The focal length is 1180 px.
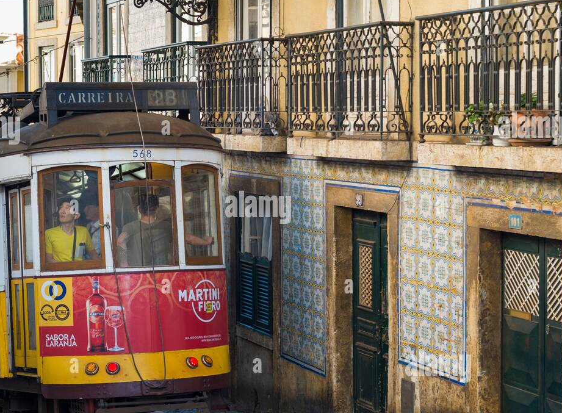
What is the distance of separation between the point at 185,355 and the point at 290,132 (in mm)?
3597

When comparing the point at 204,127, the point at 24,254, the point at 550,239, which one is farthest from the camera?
the point at 204,127

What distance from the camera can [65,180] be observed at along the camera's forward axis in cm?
1089

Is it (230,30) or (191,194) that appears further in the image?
(230,30)

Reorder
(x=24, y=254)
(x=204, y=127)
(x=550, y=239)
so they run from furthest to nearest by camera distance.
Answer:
(x=204, y=127)
(x=24, y=254)
(x=550, y=239)

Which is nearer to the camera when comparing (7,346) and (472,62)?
(472,62)

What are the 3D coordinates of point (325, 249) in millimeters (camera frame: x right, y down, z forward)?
(487, 474, 12879)

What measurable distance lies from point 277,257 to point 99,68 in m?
8.18

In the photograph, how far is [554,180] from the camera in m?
8.94

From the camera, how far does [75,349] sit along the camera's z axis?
10.7 meters

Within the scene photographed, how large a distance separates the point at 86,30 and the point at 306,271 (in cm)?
1107

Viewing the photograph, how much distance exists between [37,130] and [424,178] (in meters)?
3.67

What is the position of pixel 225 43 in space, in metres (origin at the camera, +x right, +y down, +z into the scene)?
(-0.70, -2.05, 14.82)

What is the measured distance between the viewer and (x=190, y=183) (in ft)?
36.8

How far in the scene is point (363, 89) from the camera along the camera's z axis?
11935 mm

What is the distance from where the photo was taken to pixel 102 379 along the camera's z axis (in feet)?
34.9

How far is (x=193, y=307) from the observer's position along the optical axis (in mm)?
11075

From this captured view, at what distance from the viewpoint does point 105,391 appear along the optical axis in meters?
10.6

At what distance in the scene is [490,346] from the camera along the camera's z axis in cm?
999

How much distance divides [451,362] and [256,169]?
5118mm

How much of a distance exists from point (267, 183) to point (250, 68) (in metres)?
1.42

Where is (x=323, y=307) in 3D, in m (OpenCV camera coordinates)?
(0.46, 1.11, 12.95)

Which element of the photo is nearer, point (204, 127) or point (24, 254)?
point (24, 254)
